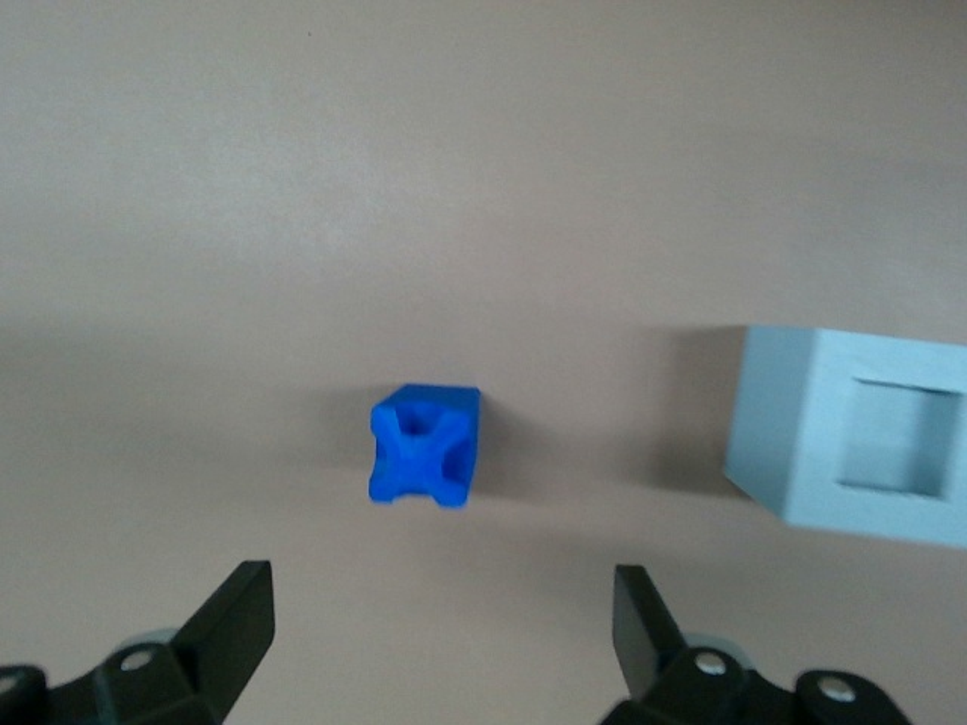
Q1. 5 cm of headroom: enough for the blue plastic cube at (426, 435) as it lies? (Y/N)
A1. N

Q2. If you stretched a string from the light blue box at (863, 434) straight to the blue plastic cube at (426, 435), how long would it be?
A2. 20 cm

